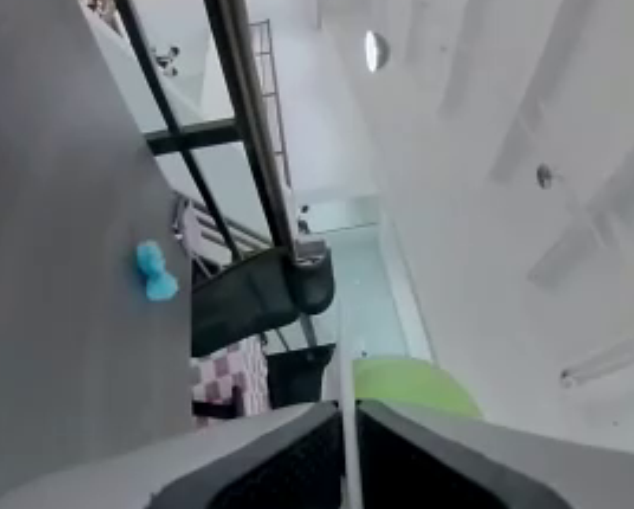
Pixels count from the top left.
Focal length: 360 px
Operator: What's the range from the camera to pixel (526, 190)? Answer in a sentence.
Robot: The z-distance from the camera to pixel (526, 190) is 3.291 metres.
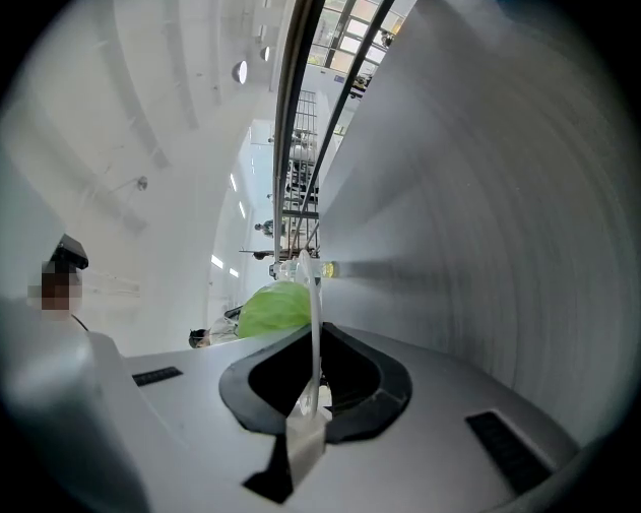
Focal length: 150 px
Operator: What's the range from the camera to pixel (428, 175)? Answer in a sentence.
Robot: The z-distance from the camera to pixel (428, 175) is 0.183 metres.
